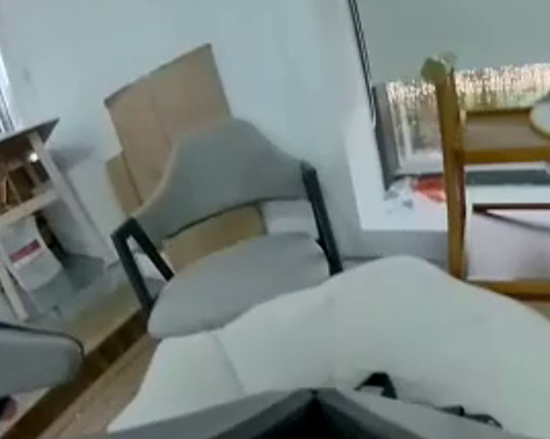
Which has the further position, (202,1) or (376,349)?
(202,1)

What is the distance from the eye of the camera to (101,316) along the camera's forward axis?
1.261 metres

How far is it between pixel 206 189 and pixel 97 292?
94.7cm

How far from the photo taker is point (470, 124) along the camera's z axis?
517mm

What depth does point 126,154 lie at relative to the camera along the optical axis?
4.199ft

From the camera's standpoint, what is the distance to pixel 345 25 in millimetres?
802

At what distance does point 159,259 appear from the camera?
2.783 ft

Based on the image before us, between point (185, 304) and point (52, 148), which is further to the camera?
point (52, 148)

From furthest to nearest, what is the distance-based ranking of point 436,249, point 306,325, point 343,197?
point 343,197
point 436,249
point 306,325

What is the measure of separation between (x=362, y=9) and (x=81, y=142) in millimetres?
1589

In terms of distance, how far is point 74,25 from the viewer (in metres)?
1.209

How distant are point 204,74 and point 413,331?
91.7 cm

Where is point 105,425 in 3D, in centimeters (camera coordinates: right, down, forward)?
(-57.9, 67.0, 84.7)

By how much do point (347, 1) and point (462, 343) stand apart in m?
0.923

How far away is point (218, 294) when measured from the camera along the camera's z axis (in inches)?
26.28

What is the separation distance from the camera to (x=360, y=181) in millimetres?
857

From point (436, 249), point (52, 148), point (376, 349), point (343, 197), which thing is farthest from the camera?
point (52, 148)

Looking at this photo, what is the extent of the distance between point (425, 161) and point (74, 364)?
1.079m

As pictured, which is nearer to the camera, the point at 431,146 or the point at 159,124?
the point at 431,146

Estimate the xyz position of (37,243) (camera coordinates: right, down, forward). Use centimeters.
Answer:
(-141.5, 12.0, 162.8)

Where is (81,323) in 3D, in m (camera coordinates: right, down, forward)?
(-0.890, 0.455, 1.259)

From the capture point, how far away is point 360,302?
50.2 centimetres

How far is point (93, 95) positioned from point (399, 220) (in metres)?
1.457
